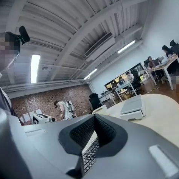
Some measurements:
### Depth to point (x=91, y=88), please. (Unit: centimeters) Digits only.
516.5

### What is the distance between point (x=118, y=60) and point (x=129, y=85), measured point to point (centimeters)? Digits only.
215.0

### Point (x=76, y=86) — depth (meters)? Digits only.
4.290

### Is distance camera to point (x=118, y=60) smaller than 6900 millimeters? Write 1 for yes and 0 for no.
1

